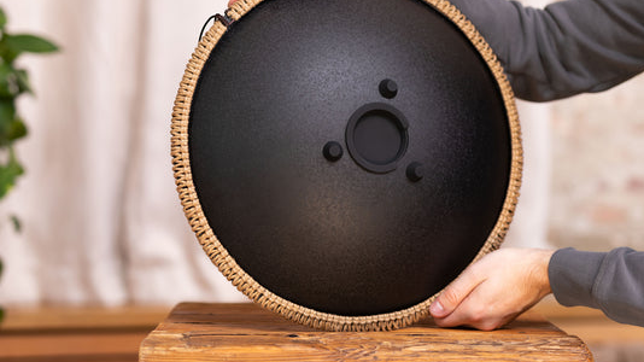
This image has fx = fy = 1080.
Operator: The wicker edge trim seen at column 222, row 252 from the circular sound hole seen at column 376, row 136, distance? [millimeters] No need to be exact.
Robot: Roughly 198 mm.
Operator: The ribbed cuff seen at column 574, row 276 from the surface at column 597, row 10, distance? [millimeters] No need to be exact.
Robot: Roughly 385 mm.
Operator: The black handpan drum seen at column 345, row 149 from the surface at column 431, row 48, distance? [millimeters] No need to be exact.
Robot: Roughly 149 mm.
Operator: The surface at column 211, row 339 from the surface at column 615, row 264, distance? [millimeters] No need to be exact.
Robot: Roughly 424 mm.
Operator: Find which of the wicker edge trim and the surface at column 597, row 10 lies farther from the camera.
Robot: The surface at column 597, row 10 sits farther back.
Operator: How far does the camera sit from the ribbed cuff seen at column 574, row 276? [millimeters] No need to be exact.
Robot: That's 1130 mm.
